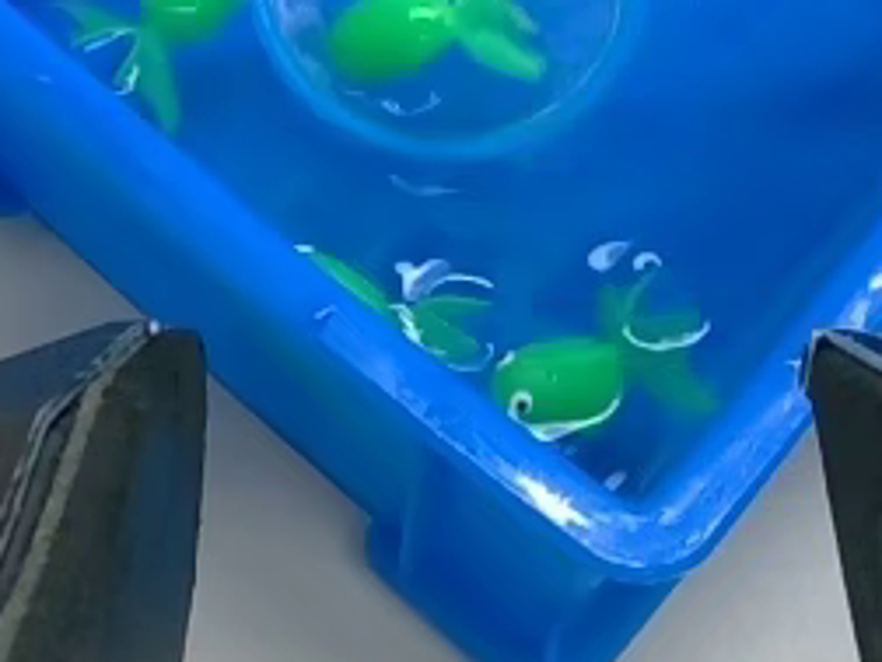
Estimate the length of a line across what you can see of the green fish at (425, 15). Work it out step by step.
True span ≈ 3.3 cm
Edges: (340, 17), (522, 13)
Span in pixels = √((522 − 340)² + (17 − 13)²) = 182 px
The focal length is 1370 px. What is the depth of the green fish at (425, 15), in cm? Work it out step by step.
Depth = focal length × true span / span in pixels = 1370 × 3.3 / 182 = 24.8 cm
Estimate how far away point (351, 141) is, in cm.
24.7
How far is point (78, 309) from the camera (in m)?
0.23
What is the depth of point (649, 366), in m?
0.23
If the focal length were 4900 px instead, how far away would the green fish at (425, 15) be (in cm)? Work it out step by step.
Depth = focal length × true span / span in pixels = 4900 × 3.3 / 182 = 88.8 cm
